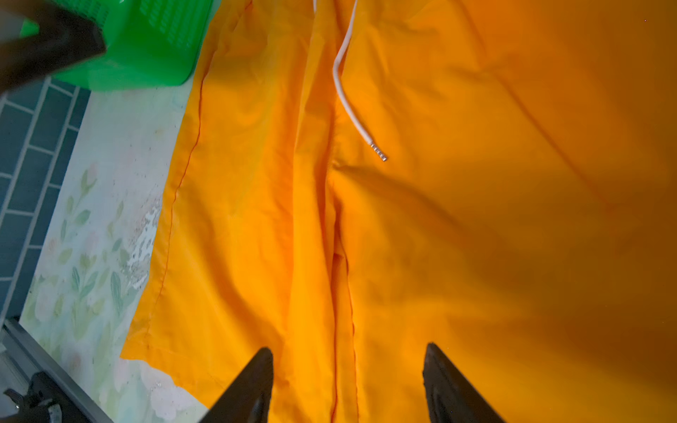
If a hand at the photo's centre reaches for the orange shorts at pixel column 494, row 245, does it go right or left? right
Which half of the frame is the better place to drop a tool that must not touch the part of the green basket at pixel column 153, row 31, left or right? right
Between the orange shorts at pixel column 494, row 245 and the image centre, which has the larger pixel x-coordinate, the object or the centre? the object
